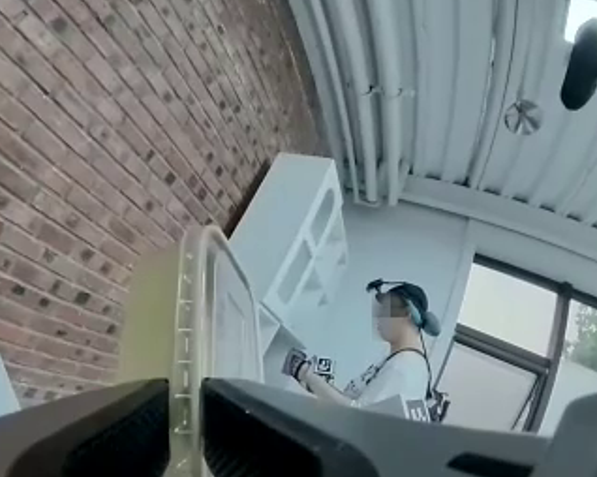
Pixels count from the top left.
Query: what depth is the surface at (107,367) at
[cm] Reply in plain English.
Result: 76.8 centimetres or so.
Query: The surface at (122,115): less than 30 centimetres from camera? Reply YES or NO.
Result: NO
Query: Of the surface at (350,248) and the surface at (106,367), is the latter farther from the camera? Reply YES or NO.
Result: NO
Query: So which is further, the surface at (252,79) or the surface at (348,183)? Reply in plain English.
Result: I think the surface at (348,183).
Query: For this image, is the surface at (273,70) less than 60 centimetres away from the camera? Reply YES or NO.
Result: NO
